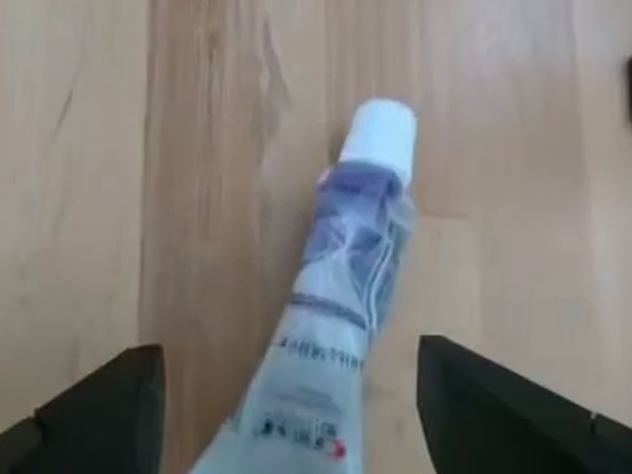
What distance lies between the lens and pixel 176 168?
130 mm

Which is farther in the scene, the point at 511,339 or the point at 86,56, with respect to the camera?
the point at 511,339

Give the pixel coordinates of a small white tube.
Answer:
(330, 343)

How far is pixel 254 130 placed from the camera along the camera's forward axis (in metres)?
0.142

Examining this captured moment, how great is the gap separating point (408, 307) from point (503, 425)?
78 mm

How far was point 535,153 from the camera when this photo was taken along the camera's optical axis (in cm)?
19.3

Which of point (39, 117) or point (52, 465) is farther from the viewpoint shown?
point (39, 117)

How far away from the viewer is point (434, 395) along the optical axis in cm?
10.0

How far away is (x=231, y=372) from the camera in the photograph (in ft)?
0.425

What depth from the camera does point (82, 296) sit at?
115 mm

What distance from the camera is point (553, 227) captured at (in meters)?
0.192

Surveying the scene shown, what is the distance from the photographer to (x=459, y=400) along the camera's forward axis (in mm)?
92

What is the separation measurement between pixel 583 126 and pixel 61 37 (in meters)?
0.160

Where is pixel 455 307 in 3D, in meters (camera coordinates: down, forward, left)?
(0.019, 0.168, -0.036)

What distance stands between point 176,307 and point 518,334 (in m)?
0.101

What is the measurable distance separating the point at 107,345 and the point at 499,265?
0.363 feet

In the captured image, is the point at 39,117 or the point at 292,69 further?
the point at 292,69

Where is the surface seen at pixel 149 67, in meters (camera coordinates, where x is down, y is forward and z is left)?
(-0.037, 0.130, 0.036)
